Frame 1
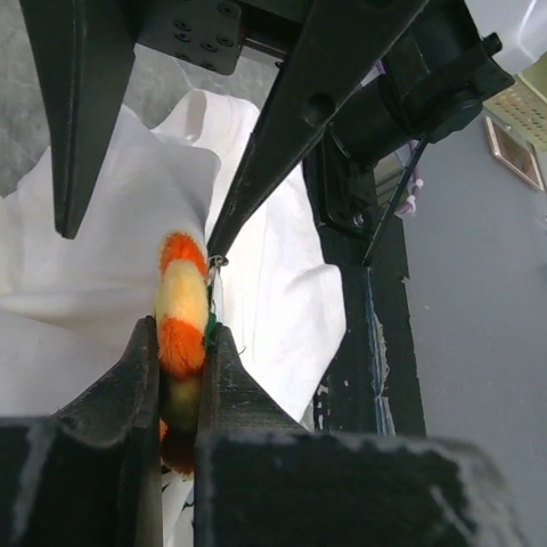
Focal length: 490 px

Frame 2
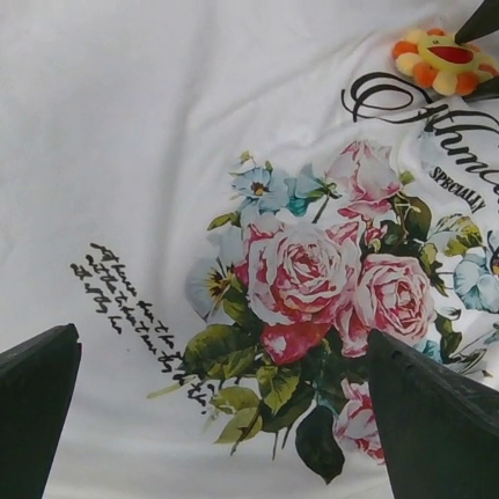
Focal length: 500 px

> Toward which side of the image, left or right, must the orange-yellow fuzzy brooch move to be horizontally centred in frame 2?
left
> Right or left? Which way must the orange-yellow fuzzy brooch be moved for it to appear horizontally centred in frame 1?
right
